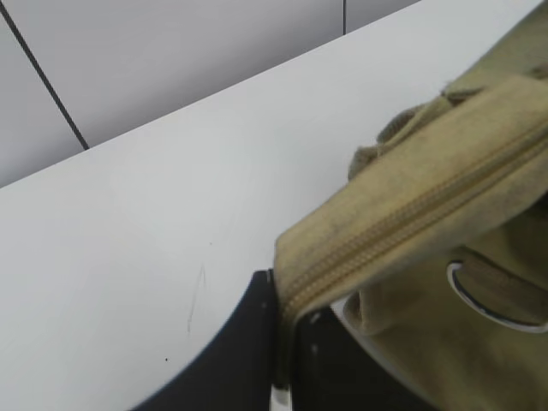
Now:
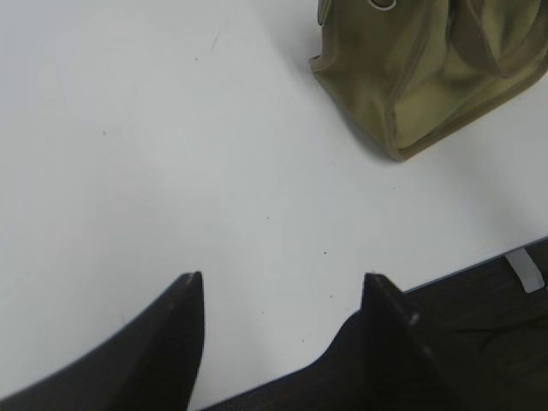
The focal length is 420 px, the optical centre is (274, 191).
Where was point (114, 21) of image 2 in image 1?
[58, 280]
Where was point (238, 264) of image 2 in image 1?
out of view
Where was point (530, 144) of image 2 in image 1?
out of view
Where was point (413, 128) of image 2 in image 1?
out of view
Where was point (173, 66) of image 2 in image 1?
[149, 342]
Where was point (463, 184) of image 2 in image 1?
out of view
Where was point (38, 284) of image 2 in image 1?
out of view
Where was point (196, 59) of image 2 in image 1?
[183, 319]
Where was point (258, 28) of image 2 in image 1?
[264, 241]
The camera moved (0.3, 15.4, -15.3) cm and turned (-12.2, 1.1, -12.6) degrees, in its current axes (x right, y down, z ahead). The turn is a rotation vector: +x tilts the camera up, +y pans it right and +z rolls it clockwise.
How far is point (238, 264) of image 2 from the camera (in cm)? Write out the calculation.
Match in image 1: out of view, so can't triangulate
Depth ≈ 35.2 cm
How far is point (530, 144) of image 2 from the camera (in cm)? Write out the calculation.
Match in image 1: out of view, so can't triangulate
Depth ≈ 42.9 cm
